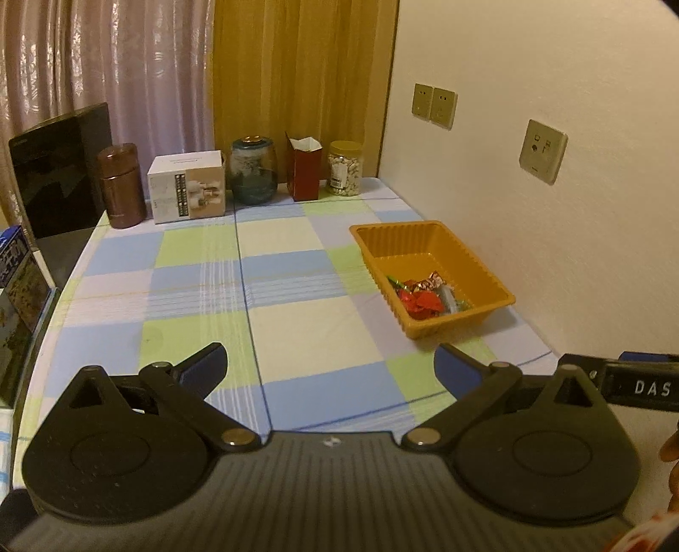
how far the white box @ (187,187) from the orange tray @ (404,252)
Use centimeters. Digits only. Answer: 51.6
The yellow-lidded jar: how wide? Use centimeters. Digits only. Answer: 9.0
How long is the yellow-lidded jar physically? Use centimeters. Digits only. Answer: 15.6
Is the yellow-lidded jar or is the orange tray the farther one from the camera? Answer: yellow-lidded jar
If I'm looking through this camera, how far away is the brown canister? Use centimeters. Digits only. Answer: 59.4
